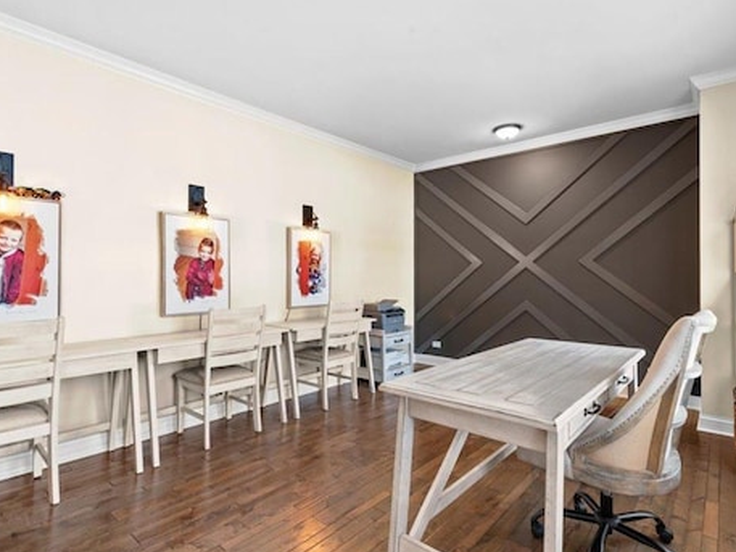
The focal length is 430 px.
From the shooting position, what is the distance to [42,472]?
2677 mm

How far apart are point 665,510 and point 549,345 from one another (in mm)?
979

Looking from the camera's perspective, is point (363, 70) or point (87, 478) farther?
point (363, 70)

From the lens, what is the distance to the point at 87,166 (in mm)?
2943

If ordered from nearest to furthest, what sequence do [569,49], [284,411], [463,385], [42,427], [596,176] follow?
[463,385], [42,427], [569,49], [284,411], [596,176]

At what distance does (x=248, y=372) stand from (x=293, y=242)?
141cm

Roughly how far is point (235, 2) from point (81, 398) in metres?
2.66

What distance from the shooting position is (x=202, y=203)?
139 inches

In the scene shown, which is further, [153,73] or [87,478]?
[153,73]

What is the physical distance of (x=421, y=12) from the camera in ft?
8.03

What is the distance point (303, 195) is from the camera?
4.35 metres

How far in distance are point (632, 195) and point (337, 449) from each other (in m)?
3.53

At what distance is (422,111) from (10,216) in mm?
3139

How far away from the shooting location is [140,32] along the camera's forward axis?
2.71 m

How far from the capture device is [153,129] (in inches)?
129

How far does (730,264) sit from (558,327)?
1698mm

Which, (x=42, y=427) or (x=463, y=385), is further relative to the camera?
(x=42, y=427)

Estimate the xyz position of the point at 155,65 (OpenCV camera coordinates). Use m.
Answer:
(-1.51, -1.51, 3.12)

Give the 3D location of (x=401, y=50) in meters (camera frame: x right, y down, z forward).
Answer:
(0.23, -1.51, 2.88)

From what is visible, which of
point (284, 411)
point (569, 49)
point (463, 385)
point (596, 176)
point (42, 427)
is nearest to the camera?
point (463, 385)

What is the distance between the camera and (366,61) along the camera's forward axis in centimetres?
304

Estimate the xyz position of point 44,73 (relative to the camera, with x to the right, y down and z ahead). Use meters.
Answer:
(-2.02, -1.27, 2.76)

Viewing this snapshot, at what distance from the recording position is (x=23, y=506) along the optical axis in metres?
2.32
